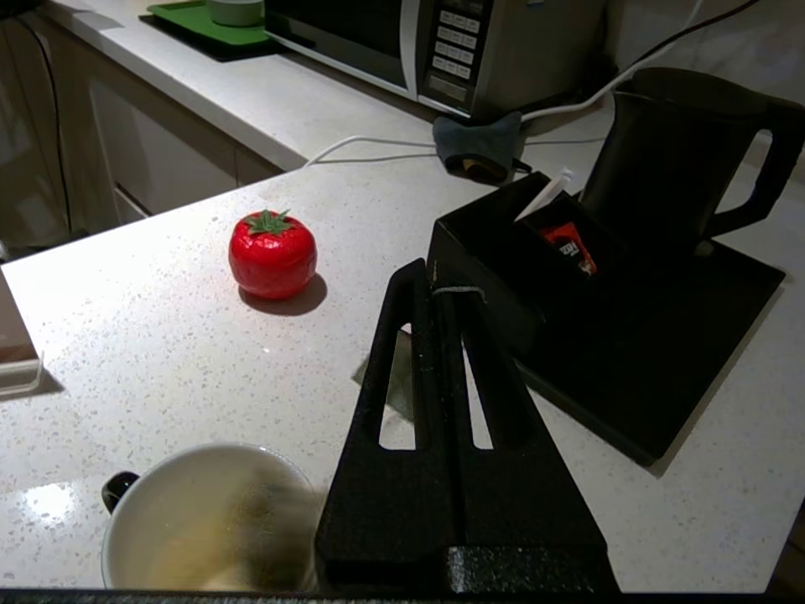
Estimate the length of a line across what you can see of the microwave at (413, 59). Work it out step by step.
True size ≈ 46.2 cm
Edges: (314, 59), (587, 59)
Apparent size = 587 - 314 = 273 px
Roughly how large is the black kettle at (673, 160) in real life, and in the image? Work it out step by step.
True size ≈ 18.5 cm
Edges: (606, 139), (779, 194)
Apparent size = √((779 - 606)² + (194 - 139)²) = 182 px
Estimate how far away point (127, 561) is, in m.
0.24
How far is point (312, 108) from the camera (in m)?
0.83
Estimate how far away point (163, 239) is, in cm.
54.5
